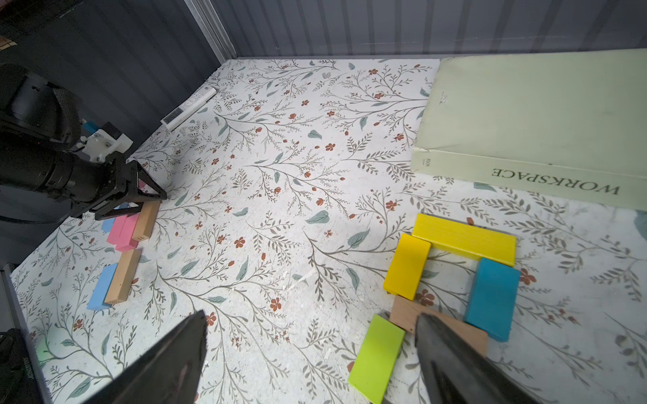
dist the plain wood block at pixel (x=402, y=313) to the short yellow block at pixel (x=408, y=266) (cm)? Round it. roughly 4 cm
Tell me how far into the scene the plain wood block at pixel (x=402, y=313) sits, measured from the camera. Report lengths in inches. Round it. roughly 8 in
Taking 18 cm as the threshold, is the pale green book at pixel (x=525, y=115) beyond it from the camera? yes
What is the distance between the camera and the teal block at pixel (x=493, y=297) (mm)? roughly 200 mm
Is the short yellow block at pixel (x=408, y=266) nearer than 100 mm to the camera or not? no
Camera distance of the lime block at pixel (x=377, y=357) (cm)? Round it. roughly 20 cm
